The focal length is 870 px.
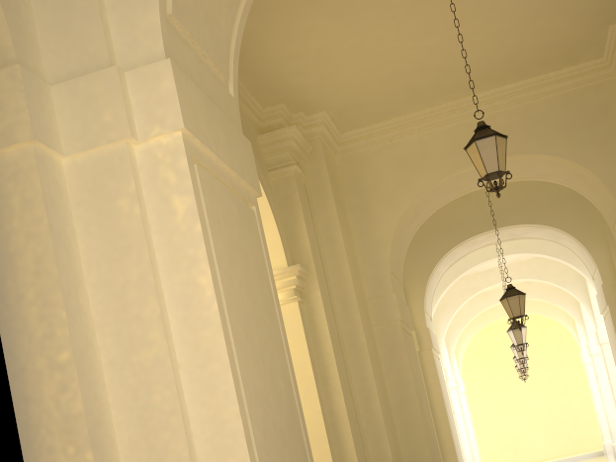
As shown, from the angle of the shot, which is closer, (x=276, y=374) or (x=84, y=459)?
(x=84, y=459)

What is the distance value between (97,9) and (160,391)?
2251 millimetres

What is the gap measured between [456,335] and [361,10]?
21.0 metres

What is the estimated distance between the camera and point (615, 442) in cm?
2794

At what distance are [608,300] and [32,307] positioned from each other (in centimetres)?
1414

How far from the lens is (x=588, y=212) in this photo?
56.8 ft

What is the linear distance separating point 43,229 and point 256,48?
6.48 m

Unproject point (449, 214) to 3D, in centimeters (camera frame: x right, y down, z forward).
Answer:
(291, -34, 1801)

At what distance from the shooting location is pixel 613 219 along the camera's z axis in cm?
1354

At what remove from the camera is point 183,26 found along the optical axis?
5791 millimetres

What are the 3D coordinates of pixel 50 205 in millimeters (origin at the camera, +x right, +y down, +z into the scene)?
(-1400, -125, 4949)

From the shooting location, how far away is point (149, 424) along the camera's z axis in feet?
15.7

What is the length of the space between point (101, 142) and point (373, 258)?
8703 mm

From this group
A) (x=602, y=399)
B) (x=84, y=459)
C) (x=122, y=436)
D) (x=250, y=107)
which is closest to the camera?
(x=84, y=459)

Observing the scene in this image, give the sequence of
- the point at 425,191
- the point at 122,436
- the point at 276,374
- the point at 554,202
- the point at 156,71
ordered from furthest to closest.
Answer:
the point at 554,202
the point at 425,191
the point at 276,374
the point at 156,71
the point at 122,436

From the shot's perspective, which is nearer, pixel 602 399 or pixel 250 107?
pixel 250 107

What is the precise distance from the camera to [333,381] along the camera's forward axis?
11478mm

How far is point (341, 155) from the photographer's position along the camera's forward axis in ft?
46.1

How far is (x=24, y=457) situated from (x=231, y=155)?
8.02 feet

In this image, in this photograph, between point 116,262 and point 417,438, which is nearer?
point 116,262

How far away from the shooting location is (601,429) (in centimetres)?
3170

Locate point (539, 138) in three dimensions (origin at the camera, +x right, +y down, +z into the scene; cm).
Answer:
(350, -139, 1333)

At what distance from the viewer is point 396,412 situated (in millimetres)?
12919
